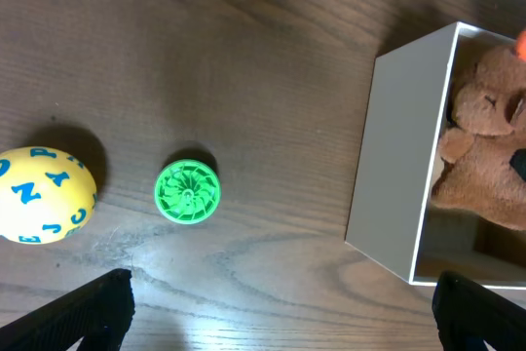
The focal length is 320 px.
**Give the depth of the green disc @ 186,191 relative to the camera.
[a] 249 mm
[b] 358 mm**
[a] 249 mm

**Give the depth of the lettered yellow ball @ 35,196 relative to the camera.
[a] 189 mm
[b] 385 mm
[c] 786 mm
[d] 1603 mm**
[a] 189 mm

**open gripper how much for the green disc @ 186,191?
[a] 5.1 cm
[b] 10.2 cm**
[a] 5.1 cm

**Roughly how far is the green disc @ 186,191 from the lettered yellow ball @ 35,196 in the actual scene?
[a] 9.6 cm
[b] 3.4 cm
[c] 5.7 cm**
[a] 9.6 cm

